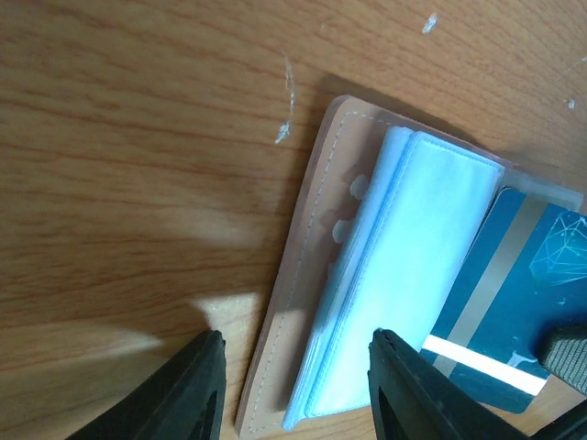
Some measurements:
Query: In a list sorted by decreasing x-coordinate, would an object exactly at the image centre come after or before the blue credit card at 520,283?
Result: After
Query: Starting from the middle of the photo, should the arm slide left or right to touch the blue credit card at 520,283?
Result: Right
Query: If I pad the canvas so the card holder at 426,201 ends up centred, which side needs no padding, left or right?
Result: Left
